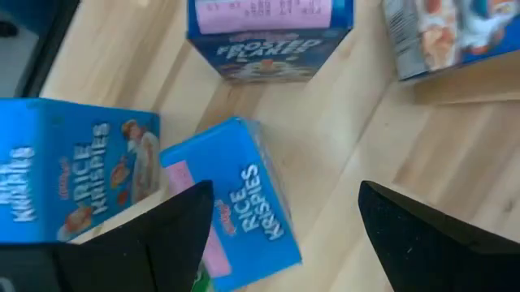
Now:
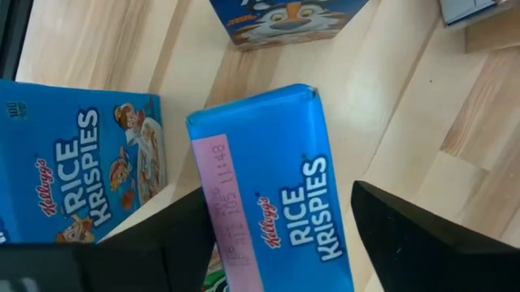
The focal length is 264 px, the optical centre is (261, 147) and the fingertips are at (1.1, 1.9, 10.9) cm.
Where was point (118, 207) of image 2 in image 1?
[114, 202]
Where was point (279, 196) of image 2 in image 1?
[229, 197]
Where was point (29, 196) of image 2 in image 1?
[51, 183]
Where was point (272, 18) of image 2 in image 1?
[252, 67]
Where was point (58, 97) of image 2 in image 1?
[80, 112]
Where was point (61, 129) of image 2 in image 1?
[79, 135]
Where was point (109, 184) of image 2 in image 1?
[109, 182]
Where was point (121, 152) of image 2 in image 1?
[122, 158]
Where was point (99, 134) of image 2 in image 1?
[107, 141]
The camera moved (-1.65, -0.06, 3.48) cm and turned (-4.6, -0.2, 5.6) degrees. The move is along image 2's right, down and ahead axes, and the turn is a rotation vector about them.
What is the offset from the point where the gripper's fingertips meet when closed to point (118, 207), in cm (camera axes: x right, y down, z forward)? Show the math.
Match in image 1: (114, 202)
Lens distortion: small
Corrected for the turn = (114, 202) rotated by (4.6, 0.2, -5.6) degrees = (122, 194)
Shift in y = 194 - 207 = -13 px
Pixels from centre = 194 - 147 = 47 px
Depth = (focal length * move down - pixels from centre * move ahead) / shift = (264 * (-0.06) - 47 * 3.48) / (-13) = (-15.84 - 163.56) / (-13) = -179.4 / (-13) = 13.8 cm
Right of the camera = (x - centre x) * depth / focal length = (118 - 261) * 13.8 / 264 = -7.5 cm
Down from the camera = (y - centre y) * depth / focal length = (207 - 147) * 13.8 / 264 = 3.1 cm
Offset = (right, down, depth) - fingertips = (-7.5, 3.1, 13.8) - (1.1, 1.9, 10.9) = (-8.6, 1.2, 2.9) cm
Between the fingers? no
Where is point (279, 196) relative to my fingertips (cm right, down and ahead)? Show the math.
Match in image 1: (229, 197)
Lens distortion: small
Corrected for the turn = (229, 197) rotated by (4.6, 0.2, -5.6) degrees = (234, 178)
Shift in x = 234 - 279 = -45 px
Pixels from centre = 234 - 261 = -27 px
Depth = (focal length * move right - pixels from centre * move ahead) / shift = (264 * (-1.65) - (-27) * 3.48) / (-45) = (-435.6 - (-93.96)) / (-45) = -341.64 / (-45) = 7.6 cm
Right of the camera = (x - centre x) * depth / focal length = (279 - 261) * 7.6 / 264 = 0.5 cm
Down from the camera = (y - centre y) * depth / focal length = (196 - 147) * 7.6 / 264 = 1.4 cm
Offset = (right, down, depth) - fingertips = (0.5, 1.4, 7.6) - (1.1, 1.9, 10.9) = (-0.6, -0.5, -3.3) cm
Between the fingers? maybe
